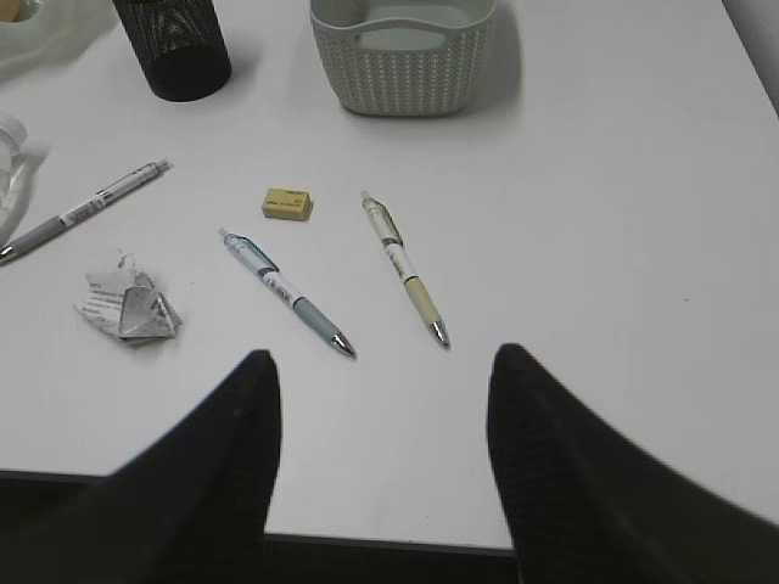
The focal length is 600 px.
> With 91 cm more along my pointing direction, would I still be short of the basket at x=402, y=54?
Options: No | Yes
No
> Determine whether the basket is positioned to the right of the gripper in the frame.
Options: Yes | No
Yes
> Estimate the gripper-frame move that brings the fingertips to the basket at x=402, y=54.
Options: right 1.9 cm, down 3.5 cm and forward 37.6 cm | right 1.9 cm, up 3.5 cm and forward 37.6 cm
right 1.9 cm, up 3.5 cm and forward 37.6 cm
